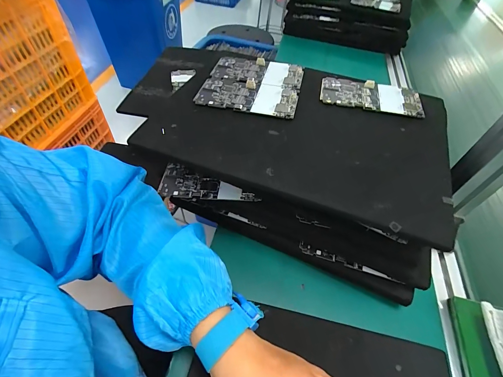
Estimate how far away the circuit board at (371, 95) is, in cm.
36.5
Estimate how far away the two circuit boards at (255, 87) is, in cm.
37.6
